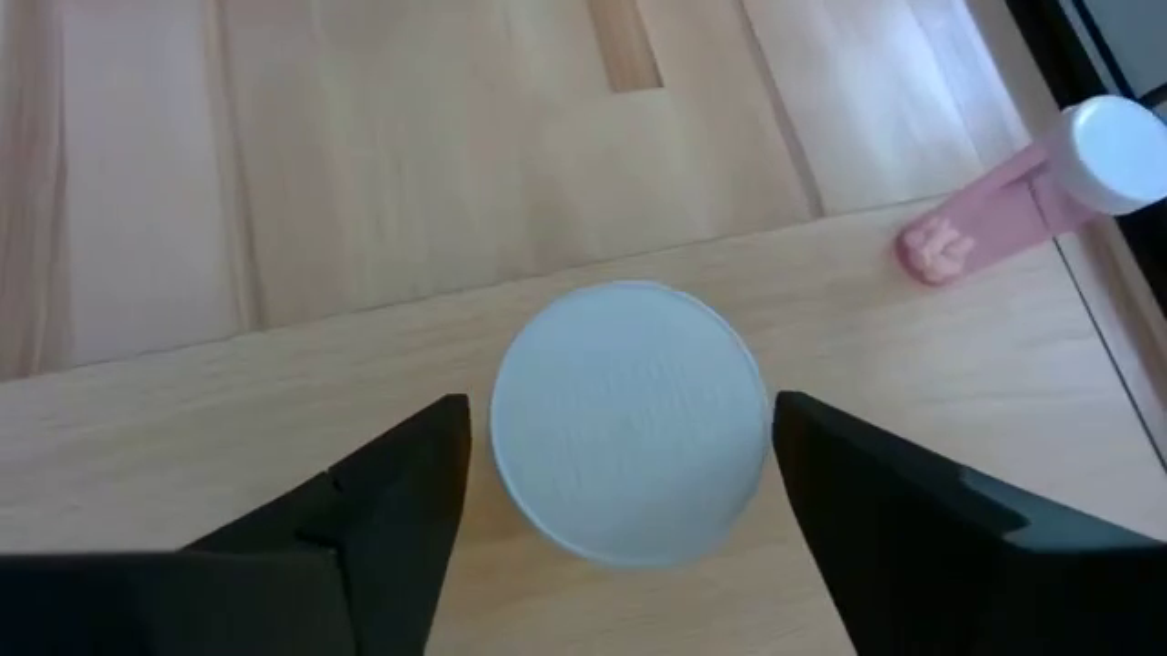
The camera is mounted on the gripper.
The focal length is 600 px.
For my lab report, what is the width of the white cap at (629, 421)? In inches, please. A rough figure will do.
2 in
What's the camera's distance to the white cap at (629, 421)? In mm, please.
102 mm
